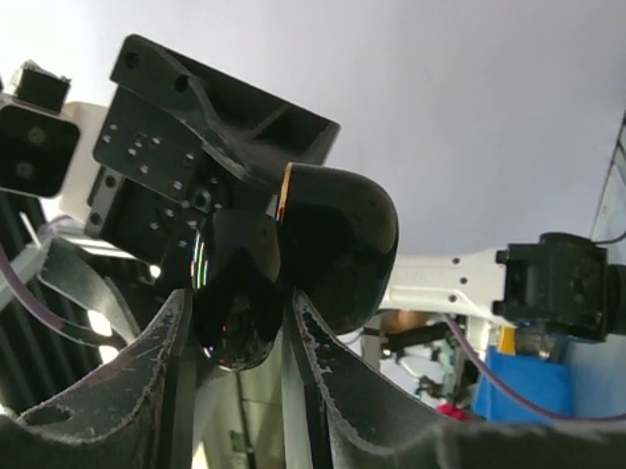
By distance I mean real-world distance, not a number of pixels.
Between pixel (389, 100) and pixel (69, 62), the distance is 48.9 centimeters.
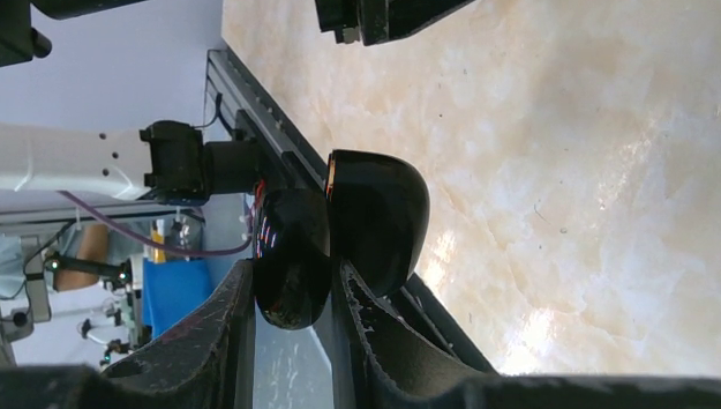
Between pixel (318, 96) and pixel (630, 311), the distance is 31.4 centimeters.
